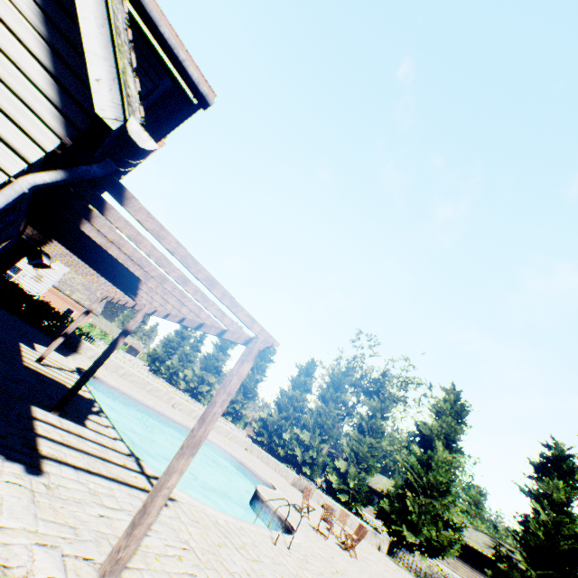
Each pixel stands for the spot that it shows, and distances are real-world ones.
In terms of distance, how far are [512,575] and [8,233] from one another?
28684 millimetres

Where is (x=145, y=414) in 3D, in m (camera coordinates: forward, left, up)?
(17.53, 8.68, -7.59)

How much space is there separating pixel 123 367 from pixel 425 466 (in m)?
24.1

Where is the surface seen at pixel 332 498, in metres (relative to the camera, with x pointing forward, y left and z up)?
(25.70, -3.90, -18.59)

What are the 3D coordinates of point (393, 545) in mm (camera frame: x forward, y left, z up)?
(20312, -7332, -18059)

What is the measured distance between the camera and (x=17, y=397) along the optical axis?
6.08m

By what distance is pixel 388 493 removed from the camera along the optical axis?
2322 cm

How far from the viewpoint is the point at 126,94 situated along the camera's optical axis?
233 cm

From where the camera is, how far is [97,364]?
6961mm

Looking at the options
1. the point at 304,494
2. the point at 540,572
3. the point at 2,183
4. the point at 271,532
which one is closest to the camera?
the point at 2,183

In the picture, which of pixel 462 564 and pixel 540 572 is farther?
pixel 462 564

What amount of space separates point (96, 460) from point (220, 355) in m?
40.0

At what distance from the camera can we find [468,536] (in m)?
33.9

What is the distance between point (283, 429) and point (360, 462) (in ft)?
30.2

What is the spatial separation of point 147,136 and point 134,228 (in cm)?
172

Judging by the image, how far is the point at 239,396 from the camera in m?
35.7

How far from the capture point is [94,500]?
4.26 meters

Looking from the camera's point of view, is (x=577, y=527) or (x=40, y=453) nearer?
(x=40, y=453)

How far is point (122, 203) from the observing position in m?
2.96

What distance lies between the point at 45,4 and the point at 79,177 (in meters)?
1.33

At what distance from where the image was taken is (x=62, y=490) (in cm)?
402

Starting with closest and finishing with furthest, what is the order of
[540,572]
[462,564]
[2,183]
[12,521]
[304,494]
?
[2,183], [12,521], [304,494], [540,572], [462,564]

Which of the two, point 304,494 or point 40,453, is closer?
point 40,453
